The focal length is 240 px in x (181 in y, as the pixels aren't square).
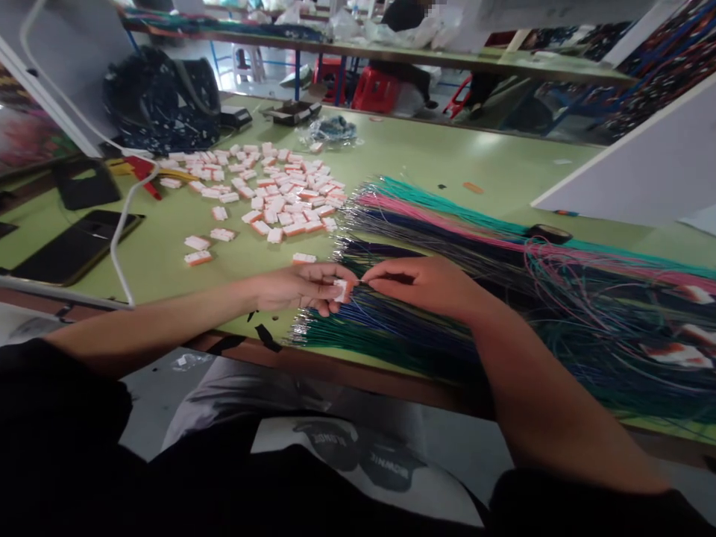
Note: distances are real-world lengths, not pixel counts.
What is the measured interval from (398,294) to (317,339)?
0.393ft

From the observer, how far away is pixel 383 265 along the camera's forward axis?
24.0 centimetres

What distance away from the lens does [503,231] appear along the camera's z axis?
46.9 cm

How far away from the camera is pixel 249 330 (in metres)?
0.256

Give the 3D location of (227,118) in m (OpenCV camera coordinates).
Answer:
(-0.310, -0.473, 0.509)

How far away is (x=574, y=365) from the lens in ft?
1.043

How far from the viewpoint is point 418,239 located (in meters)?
0.403

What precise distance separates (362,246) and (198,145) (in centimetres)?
46.2

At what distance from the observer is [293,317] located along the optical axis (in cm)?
27.6

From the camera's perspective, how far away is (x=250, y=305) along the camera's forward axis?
23.7cm

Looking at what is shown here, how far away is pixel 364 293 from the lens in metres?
0.318

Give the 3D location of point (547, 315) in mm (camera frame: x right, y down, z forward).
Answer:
(222, 76, 340)

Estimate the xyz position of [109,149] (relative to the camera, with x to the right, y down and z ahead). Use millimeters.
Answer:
(-502, -322, 386)

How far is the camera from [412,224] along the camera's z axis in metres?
0.417
